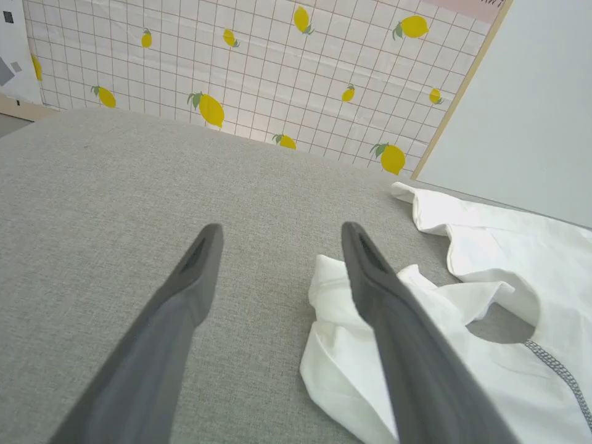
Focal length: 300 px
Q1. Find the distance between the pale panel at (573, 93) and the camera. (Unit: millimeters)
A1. 952

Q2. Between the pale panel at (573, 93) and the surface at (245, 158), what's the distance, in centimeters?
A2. 114.0

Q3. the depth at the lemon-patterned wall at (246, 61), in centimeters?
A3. 81.0

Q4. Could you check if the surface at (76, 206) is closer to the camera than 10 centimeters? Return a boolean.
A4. False

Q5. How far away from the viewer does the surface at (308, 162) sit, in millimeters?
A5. 409

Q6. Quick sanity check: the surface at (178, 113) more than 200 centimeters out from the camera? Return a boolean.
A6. False

